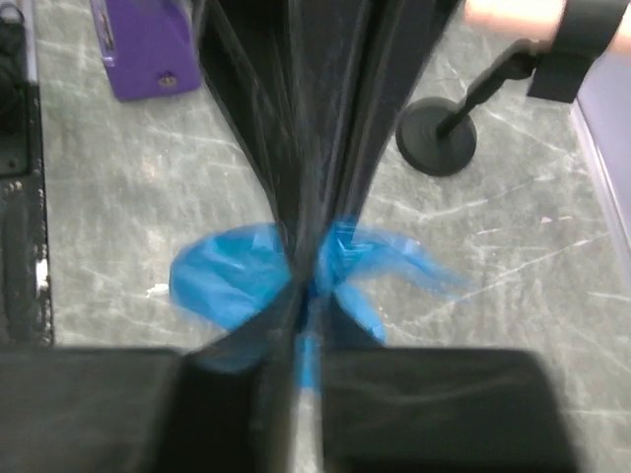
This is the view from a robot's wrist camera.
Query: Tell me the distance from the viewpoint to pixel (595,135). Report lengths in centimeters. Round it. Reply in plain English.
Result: Pixel (595,135) has a depth from the camera of 56cm.
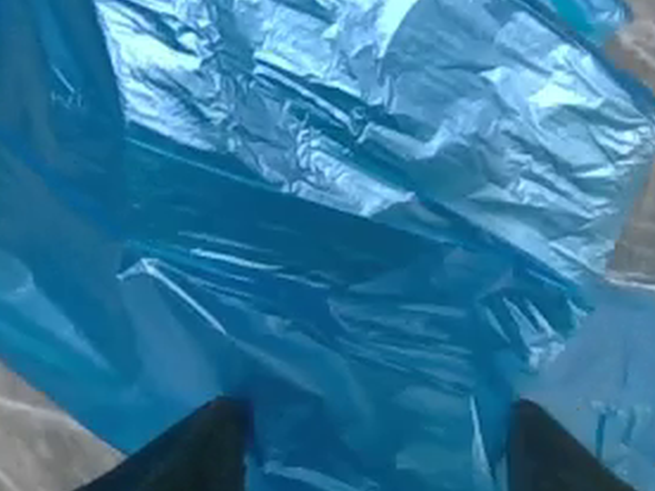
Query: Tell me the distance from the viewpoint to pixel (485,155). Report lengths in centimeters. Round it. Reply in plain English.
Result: Pixel (485,155) has a depth from the camera of 14cm.
